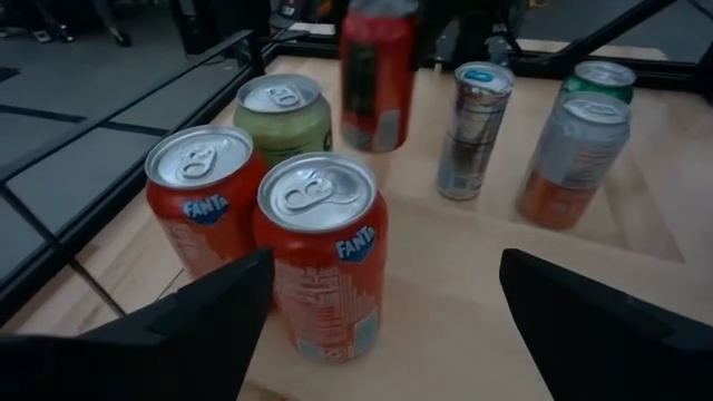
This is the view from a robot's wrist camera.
Find the distance between point (286, 94) and the camera. Tell me briefly. Answer: It's about 23.7 centimetres away.
Estimate the camera's range to point (20, 125). Tell me briefly. Answer: About 207.1 centimetres.
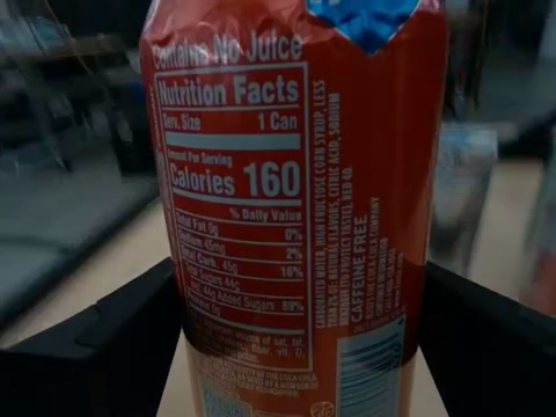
Find the distance between point (118, 199) and the camera. Tell me briefly. Answer: It's about 259.3 centimetres away.
Estimate the camera's range to point (505, 197). Tell me briefly. Answer: About 48.8 centimetres.
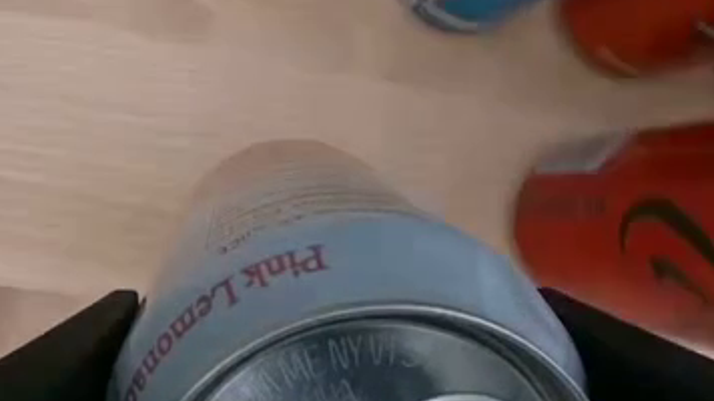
Find the distance between point (13, 371) and the camera. Tell me briefly. Answer: It's about 7.1 centimetres away.
Estimate the camera's range to point (335, 219). Tell me briefly. Answer: About 7.9 centimetres.
